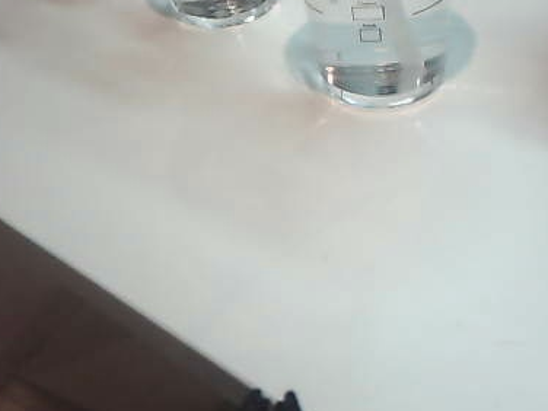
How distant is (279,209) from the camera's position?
0.930 ft

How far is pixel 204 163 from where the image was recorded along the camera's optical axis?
1.028 feet

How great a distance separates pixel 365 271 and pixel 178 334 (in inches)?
2.83

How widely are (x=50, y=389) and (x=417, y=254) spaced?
3.413 ft

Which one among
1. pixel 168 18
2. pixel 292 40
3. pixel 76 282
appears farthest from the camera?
pixel 168 18

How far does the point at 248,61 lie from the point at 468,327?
0.206 meters

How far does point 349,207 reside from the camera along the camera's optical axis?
27.7 cm

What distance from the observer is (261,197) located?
291mm

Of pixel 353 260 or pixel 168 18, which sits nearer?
pixel 353 260

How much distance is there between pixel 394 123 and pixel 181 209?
10.7cm

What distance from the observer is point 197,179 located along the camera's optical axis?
12.04 inches

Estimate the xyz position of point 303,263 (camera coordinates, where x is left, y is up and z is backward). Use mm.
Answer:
(-12, -22, -260)

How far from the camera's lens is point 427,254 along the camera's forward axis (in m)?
0.252

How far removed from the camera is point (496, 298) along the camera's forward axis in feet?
0.765

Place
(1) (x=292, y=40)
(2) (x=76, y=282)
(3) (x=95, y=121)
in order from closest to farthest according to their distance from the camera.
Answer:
(2) (x=76, y=282) < (3) (x=95, y=121) < (1) (x=292, y=40)

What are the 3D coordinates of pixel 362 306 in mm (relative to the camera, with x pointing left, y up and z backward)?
(-32, -37, -241)

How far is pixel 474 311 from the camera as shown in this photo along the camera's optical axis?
9.09 inches

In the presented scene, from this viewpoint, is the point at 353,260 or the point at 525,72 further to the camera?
the point at 525,72

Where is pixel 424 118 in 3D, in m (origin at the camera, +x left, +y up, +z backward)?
(-0.072, 0.041, -0.311)

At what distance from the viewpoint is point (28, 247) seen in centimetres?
29.9

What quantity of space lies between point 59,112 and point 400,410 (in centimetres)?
24.5

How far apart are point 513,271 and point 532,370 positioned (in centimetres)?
4.0
